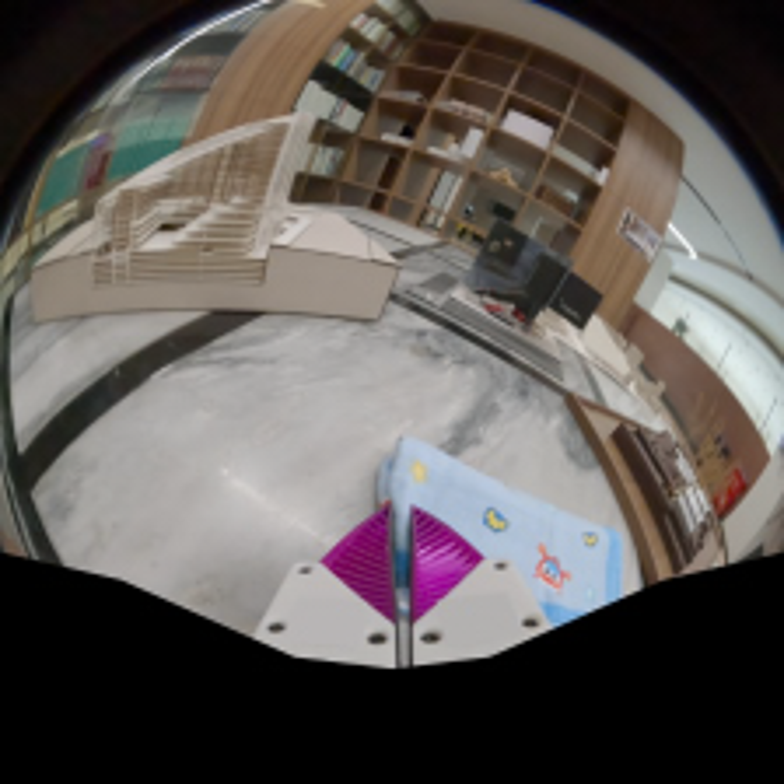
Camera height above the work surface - 18.3 centimeters
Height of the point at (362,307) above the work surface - 2.1 centimeters
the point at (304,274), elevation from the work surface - 5.5 centimeters
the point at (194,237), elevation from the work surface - 9.0 centimeters
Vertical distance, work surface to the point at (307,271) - 6.0 centimeters
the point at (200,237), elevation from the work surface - 9.0 centimeters
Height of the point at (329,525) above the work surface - 0.0 centimeters
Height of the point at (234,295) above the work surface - 2.2 centimeters
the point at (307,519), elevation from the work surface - 0.0 centimeters
